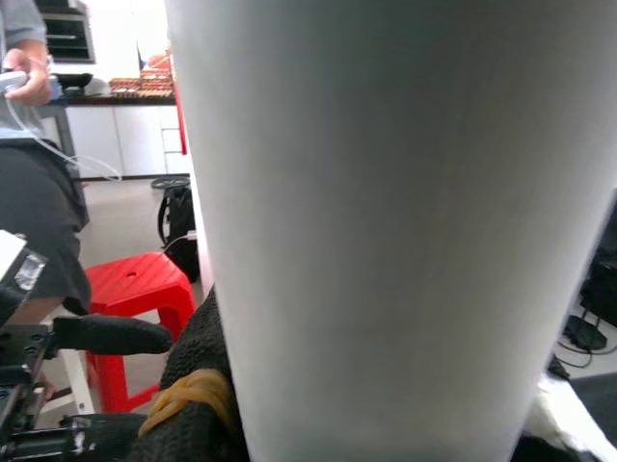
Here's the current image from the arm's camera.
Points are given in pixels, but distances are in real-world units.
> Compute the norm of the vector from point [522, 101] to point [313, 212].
31 mm
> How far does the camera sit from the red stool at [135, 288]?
964 mm
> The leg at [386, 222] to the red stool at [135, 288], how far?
1021 mm
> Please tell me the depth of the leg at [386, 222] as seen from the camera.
55 mm
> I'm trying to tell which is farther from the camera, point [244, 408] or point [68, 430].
point [68, 430]
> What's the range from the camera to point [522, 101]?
51 mm
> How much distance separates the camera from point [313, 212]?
56 mm
